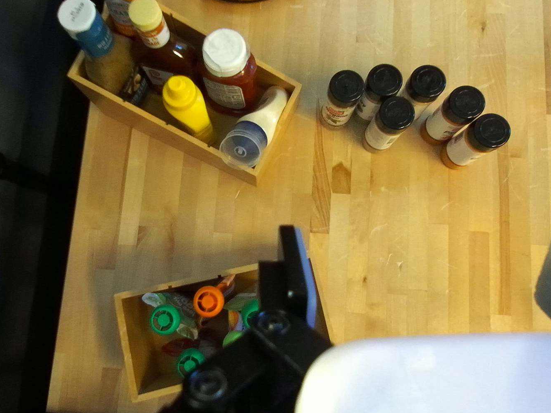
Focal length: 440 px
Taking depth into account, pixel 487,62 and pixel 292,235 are 26.6 inches apart.
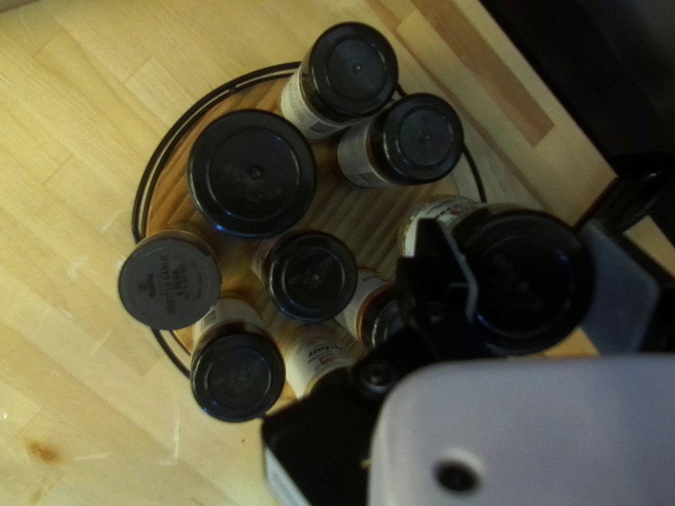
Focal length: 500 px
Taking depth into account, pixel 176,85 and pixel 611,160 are 14.8 inches apart.
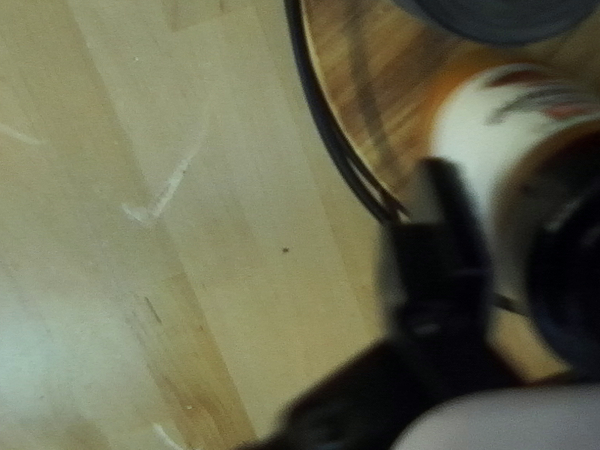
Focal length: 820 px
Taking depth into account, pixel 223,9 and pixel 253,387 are 5.8 inches apart.
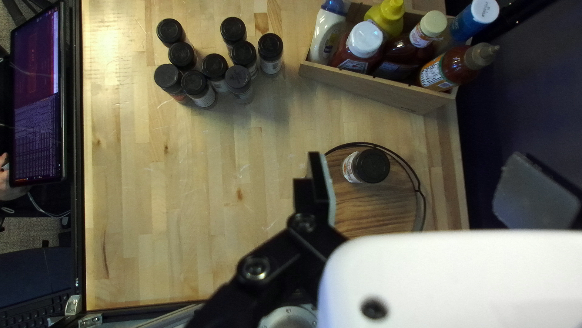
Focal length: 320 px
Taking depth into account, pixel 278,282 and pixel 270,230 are 21.5 inches apart.
